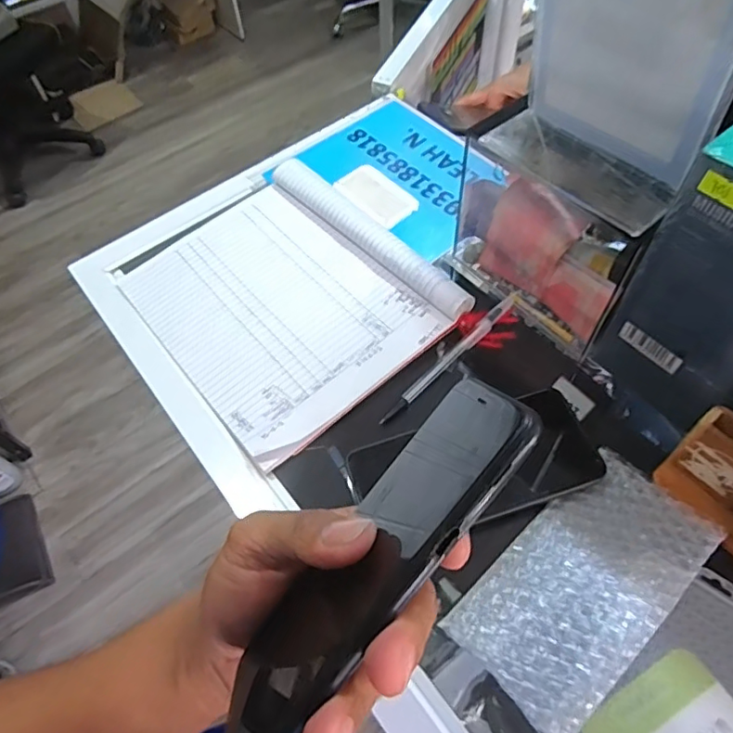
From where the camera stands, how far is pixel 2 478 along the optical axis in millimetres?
1395

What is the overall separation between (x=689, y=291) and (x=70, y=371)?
1.742m

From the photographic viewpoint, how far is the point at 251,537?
0.227 metres

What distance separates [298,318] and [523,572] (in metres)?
0.266

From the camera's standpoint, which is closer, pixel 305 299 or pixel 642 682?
pixel 642 682

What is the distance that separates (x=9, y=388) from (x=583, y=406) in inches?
67.03

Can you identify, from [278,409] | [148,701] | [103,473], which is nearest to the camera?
[148,701]

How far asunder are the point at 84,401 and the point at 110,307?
1.286 metres

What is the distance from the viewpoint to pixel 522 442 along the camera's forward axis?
16.5cm

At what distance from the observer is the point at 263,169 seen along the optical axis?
0.585 m

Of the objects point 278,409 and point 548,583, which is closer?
point 548,583

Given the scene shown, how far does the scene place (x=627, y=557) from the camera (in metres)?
0.352

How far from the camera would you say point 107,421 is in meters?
1.595

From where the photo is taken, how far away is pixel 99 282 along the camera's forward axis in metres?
0.515

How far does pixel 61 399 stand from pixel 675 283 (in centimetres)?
168.9

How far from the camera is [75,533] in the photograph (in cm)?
141.0

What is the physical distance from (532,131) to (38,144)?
2.360 metres

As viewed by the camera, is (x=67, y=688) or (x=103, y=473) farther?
(x=103, y=473)

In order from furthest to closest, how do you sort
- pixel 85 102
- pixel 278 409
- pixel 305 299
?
pixel 85 102 > pixel 305 299 > pixel 278 409

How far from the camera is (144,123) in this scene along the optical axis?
91.01 inches

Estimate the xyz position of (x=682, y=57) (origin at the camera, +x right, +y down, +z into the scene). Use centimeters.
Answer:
(16.3, -15.9, 28.3)

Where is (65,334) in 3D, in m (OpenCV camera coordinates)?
(-0.964, -0.103, 1.759)

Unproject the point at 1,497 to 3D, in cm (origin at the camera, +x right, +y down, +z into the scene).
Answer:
(-93.7, 33.7, 140.9)
